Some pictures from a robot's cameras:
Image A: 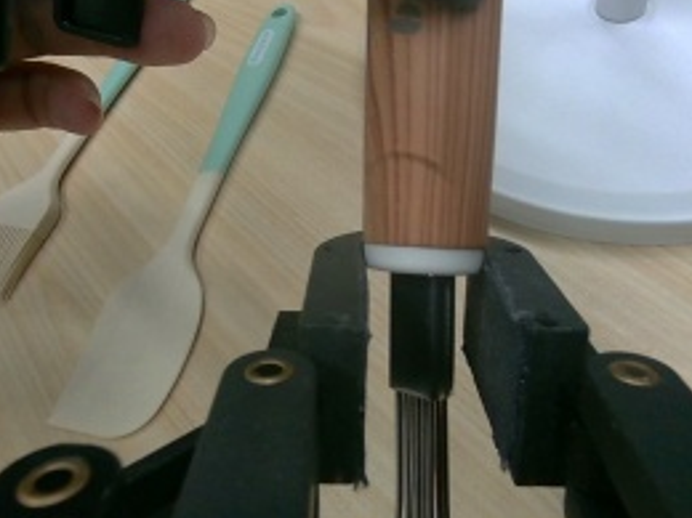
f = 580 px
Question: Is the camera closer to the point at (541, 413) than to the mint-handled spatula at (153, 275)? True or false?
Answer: True

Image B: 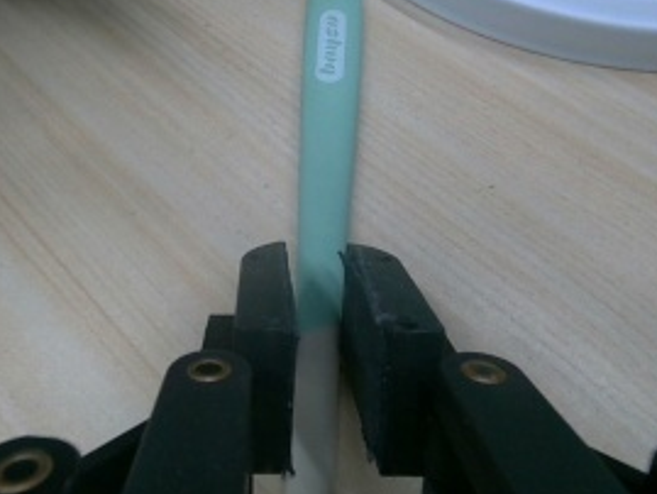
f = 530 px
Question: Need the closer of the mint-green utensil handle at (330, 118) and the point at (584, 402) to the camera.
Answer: The point at (584, 402)

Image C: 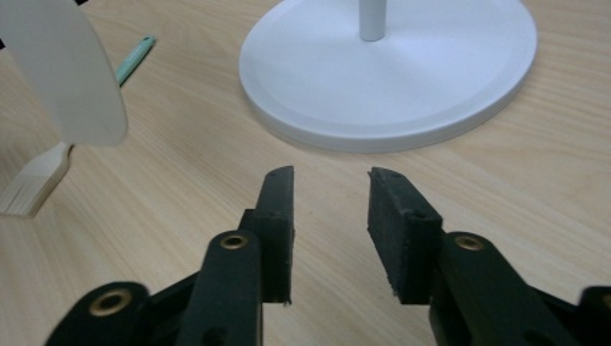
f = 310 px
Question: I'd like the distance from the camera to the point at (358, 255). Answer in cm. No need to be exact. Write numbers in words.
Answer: Fifteen centimetres

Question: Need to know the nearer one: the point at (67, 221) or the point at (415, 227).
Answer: The point at (415, 227)

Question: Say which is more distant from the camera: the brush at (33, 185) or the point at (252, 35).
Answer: The point at (252, 35)

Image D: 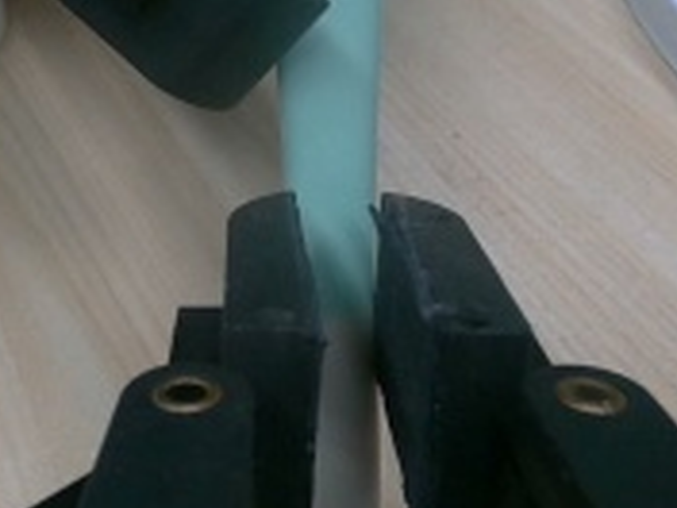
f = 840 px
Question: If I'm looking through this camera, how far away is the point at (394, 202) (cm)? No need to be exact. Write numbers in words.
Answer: Nine centimetres

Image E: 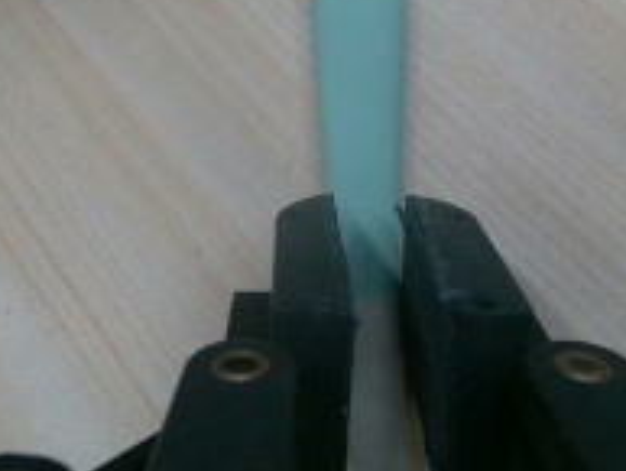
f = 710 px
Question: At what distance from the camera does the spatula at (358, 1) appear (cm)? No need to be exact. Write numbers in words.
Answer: Eleven centimetres

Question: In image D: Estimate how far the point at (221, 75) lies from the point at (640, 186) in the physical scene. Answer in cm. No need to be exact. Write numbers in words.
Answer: Nine centimetres

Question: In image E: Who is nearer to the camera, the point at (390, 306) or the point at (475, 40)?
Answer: The point at (390, 306)

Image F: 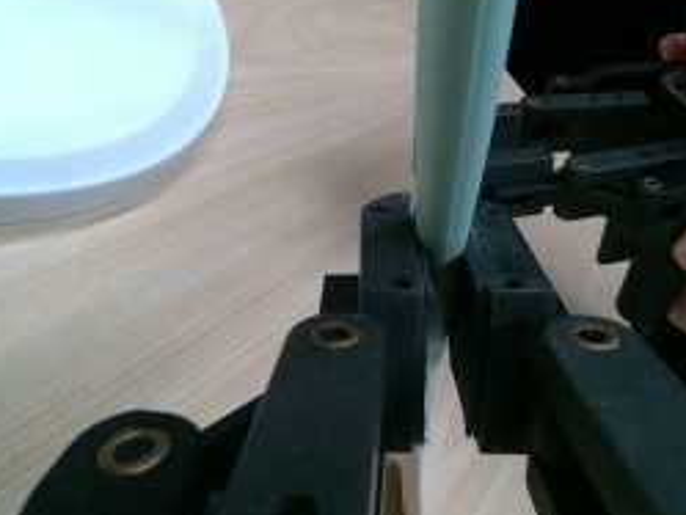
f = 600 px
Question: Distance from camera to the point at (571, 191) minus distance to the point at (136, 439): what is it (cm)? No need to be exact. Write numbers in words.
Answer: Thirteen centimetres

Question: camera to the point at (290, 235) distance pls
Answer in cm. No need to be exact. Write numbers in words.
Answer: Twenty-three centimetres

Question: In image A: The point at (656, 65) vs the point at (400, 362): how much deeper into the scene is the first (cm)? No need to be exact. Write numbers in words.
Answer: Twelve centimetres

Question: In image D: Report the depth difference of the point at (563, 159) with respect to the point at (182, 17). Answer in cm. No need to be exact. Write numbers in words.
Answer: Six centimetres

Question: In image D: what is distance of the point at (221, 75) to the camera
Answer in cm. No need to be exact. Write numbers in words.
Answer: Eleven centimetres

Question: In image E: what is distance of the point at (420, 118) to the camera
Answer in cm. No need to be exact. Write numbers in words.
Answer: Twelve centimetres

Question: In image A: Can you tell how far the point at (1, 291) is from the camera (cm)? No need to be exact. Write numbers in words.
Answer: Twenty-three centimetres

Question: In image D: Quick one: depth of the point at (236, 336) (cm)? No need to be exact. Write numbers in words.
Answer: Seven centimetres

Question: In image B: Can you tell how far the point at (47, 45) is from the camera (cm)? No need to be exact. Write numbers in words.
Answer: Fifteen centimetres

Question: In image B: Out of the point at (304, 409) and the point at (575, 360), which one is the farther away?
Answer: The point at (575, 360)

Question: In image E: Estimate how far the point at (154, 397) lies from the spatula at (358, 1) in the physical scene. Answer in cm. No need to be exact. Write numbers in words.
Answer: Seven centimetres

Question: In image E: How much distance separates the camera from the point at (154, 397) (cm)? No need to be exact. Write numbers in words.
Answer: Eleven centimetres

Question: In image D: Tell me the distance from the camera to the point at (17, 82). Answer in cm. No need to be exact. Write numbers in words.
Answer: Eighteen centimetres

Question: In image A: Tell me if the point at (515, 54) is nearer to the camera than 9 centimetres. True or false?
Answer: False

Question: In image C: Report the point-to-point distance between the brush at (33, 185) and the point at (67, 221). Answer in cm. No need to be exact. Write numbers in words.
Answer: Four centimetres

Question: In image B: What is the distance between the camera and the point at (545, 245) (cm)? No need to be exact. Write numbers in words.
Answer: Twelve centimetres

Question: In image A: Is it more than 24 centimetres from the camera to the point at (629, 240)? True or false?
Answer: False

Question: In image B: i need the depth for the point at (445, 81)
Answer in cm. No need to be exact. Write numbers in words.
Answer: Fourteen centimetres

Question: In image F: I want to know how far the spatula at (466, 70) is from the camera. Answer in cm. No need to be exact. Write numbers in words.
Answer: Seven centimetres

